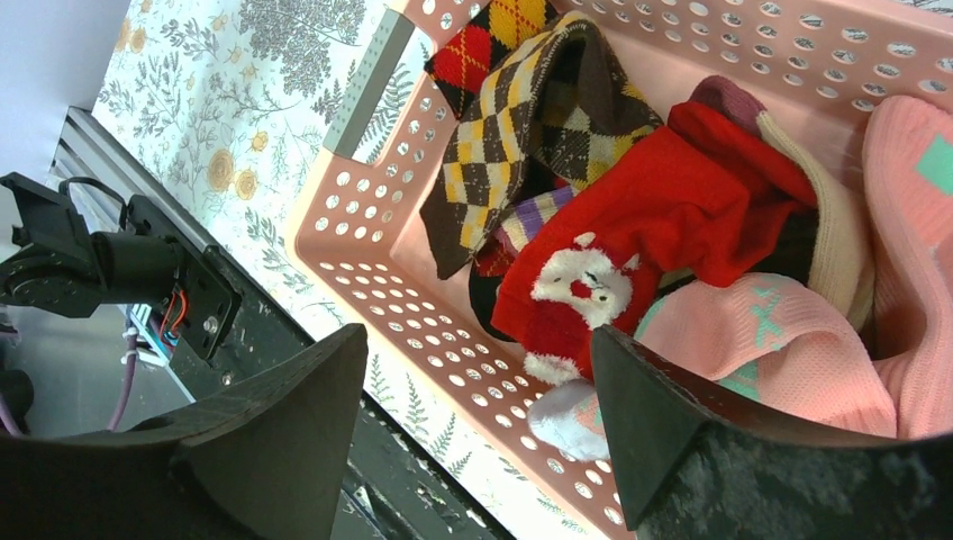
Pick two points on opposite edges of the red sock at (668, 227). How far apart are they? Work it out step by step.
True size ≈ 13.3 cm
Opposite edges: (527, 357), (762, 142)
Apparent size = √((762 - 527)² + (357 - 142)²) = 319 px
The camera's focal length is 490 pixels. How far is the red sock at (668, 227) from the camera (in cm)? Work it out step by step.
Depth = focal length × true size / apparent size = 490 × 13.3 / 319 = 20.4 cm
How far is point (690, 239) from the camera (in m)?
0.21
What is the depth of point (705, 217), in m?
0.20
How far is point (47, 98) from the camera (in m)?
0.57
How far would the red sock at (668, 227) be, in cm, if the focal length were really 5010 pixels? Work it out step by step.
Depth = focal length × true size / apparent size = 5010 × 13.3 / 319 = 208.9 cm
